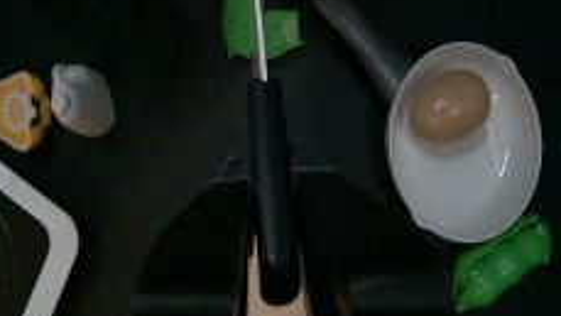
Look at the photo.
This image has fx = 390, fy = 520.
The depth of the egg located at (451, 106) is 11.1 in.
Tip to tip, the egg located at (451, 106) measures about 2.1 in.
